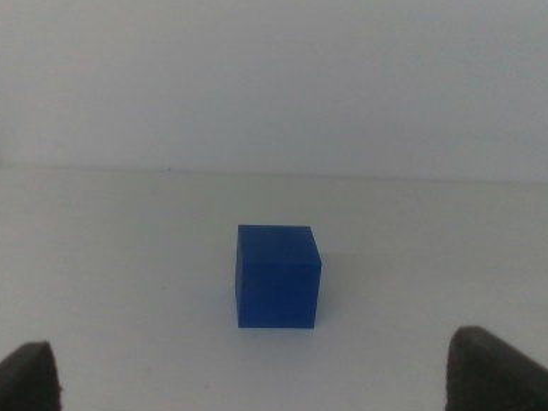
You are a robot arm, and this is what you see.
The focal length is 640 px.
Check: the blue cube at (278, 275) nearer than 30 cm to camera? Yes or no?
no

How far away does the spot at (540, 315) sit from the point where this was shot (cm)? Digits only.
45.2

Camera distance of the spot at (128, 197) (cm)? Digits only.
57.1

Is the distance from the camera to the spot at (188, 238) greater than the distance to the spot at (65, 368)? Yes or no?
yes

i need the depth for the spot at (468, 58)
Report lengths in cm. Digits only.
59.9

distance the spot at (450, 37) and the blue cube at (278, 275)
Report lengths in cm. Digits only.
31.9

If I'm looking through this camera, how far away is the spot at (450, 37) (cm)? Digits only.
58.9

